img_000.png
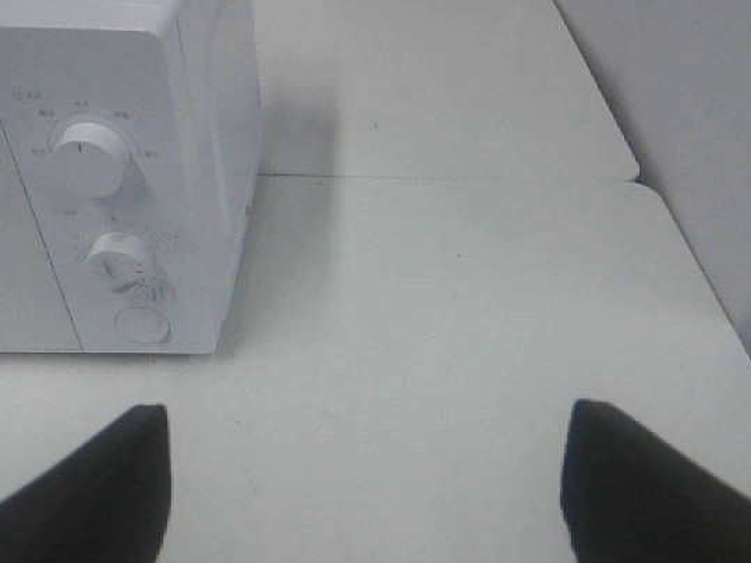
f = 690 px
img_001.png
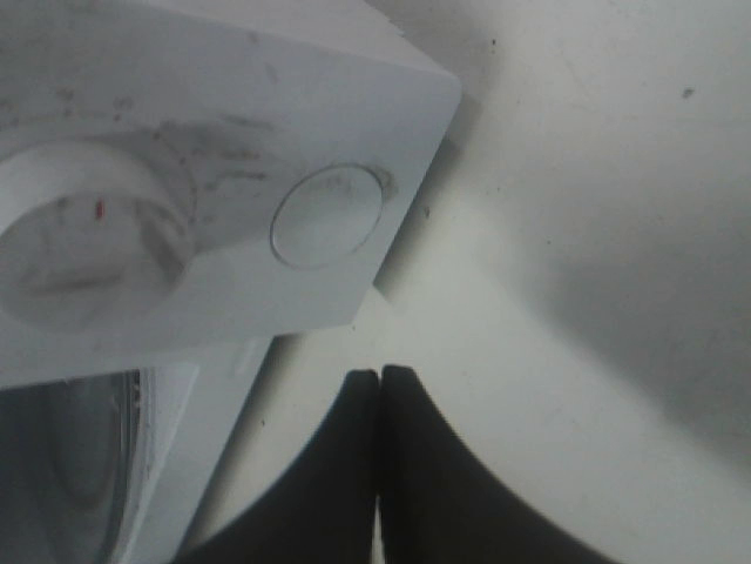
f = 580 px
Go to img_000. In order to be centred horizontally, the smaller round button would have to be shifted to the right.
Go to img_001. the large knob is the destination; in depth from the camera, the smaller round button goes closer
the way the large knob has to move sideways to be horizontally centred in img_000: right.
